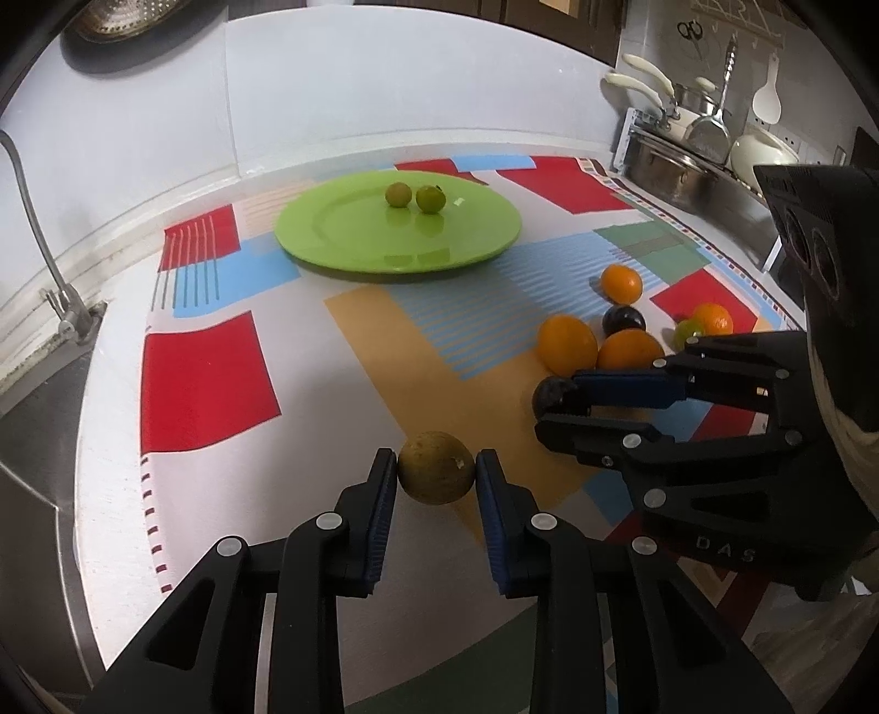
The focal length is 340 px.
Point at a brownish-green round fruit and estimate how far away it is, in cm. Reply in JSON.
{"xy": [435, 467], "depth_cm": 10.6}
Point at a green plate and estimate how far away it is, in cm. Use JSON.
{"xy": [341, 235], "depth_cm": 26.1}
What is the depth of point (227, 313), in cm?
20.2
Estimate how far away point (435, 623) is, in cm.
10.2
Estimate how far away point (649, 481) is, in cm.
8.7
